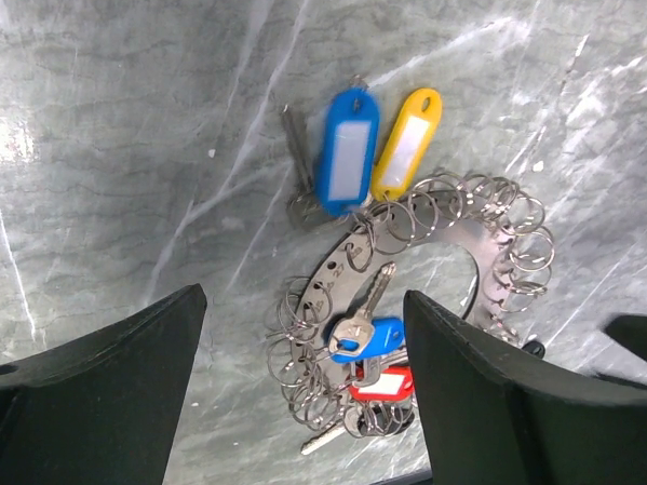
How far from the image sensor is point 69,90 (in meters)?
0.121

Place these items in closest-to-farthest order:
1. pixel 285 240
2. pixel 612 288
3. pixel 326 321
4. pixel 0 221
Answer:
pixel 0 221 < pixel 285 240 < pixel 326 321 < pixel 612 288

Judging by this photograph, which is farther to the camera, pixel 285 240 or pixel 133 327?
pixel 285 240

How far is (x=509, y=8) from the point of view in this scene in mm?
165

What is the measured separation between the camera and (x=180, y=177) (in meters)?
0.147

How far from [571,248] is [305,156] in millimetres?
199

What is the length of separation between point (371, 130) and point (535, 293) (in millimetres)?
184

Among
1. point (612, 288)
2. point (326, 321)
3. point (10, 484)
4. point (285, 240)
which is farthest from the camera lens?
point (612, 288)

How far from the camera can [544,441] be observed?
0.057 metres

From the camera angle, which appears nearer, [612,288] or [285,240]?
[285,240]

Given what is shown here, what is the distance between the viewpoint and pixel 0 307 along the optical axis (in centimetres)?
14.3

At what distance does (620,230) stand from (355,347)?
0.652 ft

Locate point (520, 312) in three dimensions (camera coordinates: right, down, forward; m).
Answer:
(0.130, 0.046, 0.279)

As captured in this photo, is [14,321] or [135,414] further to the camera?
[14,321]

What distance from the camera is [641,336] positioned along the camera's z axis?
0.674ft

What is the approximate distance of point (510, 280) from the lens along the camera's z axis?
25.6cm

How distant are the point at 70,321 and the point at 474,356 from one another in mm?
144

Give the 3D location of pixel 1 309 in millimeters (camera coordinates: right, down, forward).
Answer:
(-112, 23, 144)

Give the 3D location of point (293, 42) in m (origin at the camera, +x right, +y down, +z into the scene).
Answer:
(-0.010, -0.066, 0.139)

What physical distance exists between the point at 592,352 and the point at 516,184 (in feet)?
0.755

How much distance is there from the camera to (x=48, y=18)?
0.365 feet

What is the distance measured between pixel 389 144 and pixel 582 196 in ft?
0.473

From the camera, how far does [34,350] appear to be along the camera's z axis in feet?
0.512
